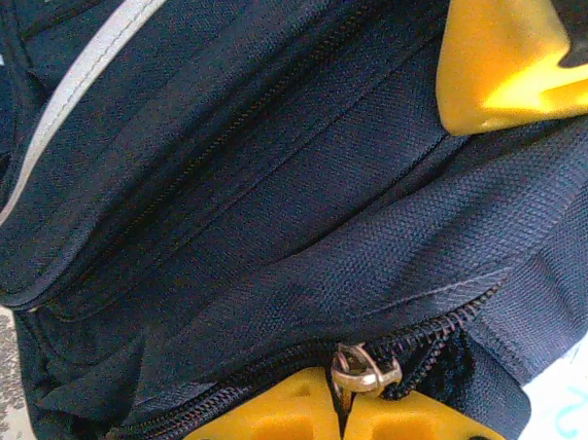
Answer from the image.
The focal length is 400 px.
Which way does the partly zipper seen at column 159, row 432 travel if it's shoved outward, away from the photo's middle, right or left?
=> left
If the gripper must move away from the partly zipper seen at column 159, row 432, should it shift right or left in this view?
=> right
